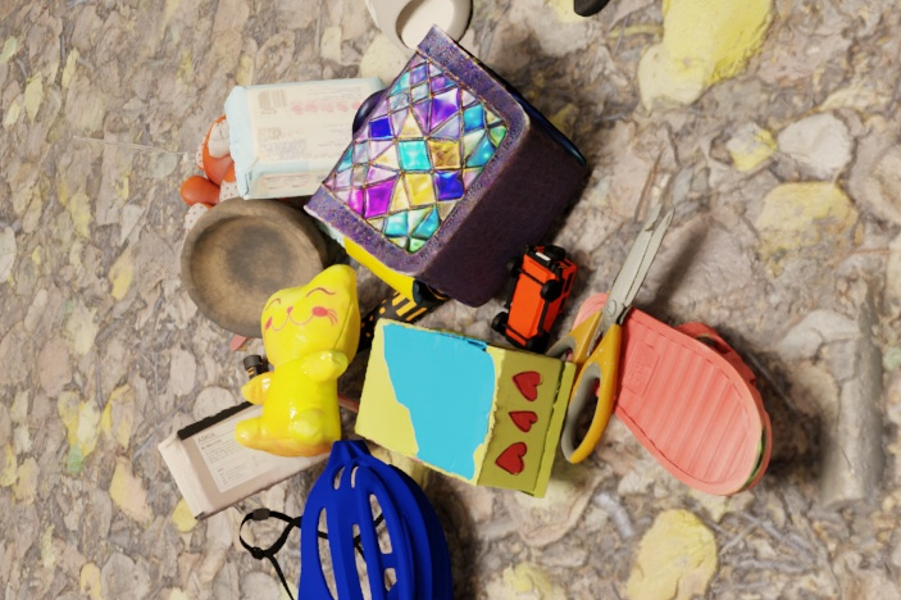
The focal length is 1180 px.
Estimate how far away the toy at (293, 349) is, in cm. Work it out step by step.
Edge pixels: (331, 266), (294, 457)
Physical size across the view ≈ 19.3 cm
Apparent size = √((331 − 294)² + (457 − 266)²) = 195 px
Distance = focal length × physical size / apparent size = 1180 × 19.3 / 195 = 116.8 cm
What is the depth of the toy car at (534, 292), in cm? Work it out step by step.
Edge pixels: (558, 246), (514, 346)
Physical size across the view ≈ 9.7 cm
Apparent size = √((558 − 514)² + (346 − 246)²) = 109 px
Distance = focal length × physical size / apparent size = 1180 × 9.7 / 109 = 105.0 cm
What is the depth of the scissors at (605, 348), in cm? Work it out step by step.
Edge pixels: (662, 205), (581, 462)
Physical size across the view ≈ 22.1 cm
Apparent size = √((662 − 581)² + (462 − 205)²) = 269 px
Distance = focal length × physical size / apparent size = 1180 × 22.1 / 269 = 96.9 cm
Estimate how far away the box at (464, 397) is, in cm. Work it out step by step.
Edge pixels: (363, 384), (559, 432)
Physical size across the view ≈ 18.0 cm
Apparent size = √((559 − 363)² + (432 − 384)²) = 202 px
Distance = focal length × physical size / apparent size = 1180 × 18.0 / 202 = 105.1 cm
